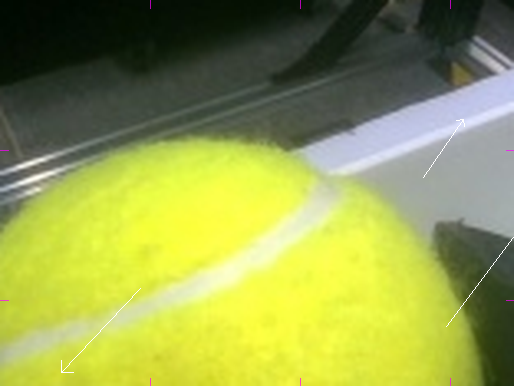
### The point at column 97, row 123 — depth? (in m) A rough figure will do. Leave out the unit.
1.3

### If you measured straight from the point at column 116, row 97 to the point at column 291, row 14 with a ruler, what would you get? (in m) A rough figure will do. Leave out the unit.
0.5

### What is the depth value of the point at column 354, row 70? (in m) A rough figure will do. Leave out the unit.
1.5

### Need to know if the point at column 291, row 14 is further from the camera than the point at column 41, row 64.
yes

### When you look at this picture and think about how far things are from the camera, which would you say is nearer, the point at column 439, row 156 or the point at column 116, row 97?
point at column 439, row 156

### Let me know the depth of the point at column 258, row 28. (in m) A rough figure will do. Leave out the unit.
1.6

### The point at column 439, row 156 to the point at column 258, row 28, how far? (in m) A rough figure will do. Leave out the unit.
1.4

